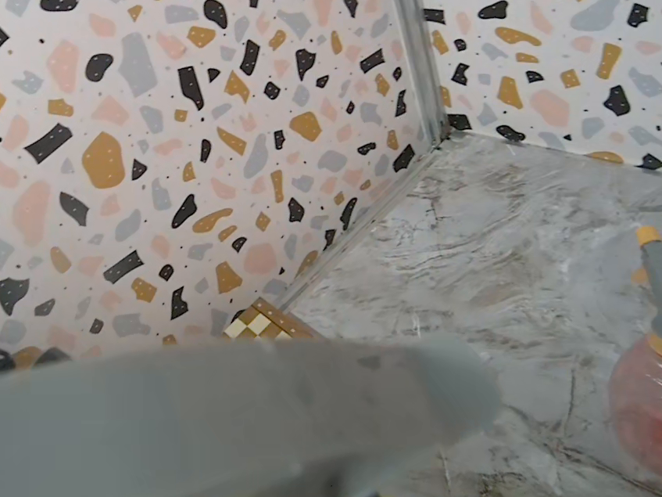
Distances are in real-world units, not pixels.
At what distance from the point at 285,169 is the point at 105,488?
2.513 ft

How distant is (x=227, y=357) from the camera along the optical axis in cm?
7.7

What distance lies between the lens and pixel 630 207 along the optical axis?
0.734 meters

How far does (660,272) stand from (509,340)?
0.760ft

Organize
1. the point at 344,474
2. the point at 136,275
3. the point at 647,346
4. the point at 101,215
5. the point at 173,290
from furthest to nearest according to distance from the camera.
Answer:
1. the point at 173,290
2. the point at 136,275
3. the point at 101,215
4. the point at 647,346
5. the point at 344,474

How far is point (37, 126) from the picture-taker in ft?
1.799

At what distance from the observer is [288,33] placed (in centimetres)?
73.8

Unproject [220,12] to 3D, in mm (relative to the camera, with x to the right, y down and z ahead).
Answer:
(-148, -294, 660)

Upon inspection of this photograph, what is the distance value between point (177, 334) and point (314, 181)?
0.311 metres

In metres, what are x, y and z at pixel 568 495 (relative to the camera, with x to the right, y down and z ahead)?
(0.200, 0.197, 0.527)

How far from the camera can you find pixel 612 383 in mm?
520

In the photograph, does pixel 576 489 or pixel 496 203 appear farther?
pixel 496 203

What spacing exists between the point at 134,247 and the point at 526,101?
0.625 meters

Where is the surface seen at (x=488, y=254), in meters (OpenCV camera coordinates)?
(0.200, 0.003, 0.742)

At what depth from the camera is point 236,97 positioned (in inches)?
28.13

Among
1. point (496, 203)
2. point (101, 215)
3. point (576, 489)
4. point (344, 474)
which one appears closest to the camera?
point (344, 474)

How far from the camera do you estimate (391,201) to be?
895 mm

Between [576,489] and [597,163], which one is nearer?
[576,489]

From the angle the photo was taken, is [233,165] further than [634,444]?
Yes

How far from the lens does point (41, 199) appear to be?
1.888 ft

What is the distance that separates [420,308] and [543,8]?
1.350 feet

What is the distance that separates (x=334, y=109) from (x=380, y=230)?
19.3 cm

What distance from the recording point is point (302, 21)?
2.453 ft
